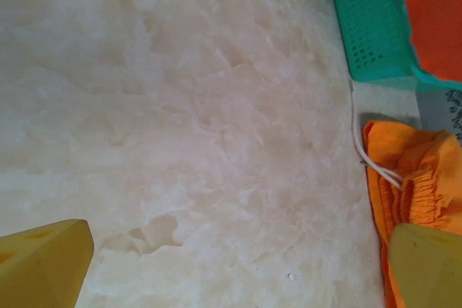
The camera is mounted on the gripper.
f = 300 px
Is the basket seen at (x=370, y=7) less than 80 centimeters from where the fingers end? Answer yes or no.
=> Yes
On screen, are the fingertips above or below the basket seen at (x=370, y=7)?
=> Below
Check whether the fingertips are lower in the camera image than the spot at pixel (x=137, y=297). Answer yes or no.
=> No
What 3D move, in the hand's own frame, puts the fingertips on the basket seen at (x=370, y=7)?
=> Right: 18.8 centimeters, up: 3.9 centimeters, forward: 39.6 centimeters
